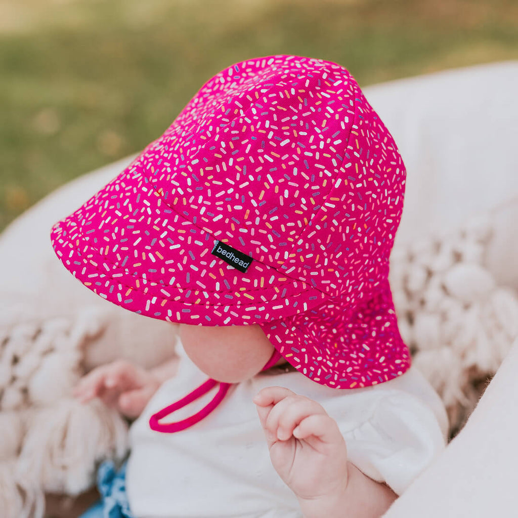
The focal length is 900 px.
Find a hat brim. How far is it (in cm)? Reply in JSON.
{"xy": [167, 261], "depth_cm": 52.8}
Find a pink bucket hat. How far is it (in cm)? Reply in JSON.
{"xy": [258, 220], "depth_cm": 52.1}
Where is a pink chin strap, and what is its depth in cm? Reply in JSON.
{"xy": [193, 397], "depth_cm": 65.8}
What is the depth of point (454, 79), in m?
0.796
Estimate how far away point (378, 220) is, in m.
0.562
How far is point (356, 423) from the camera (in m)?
0.604
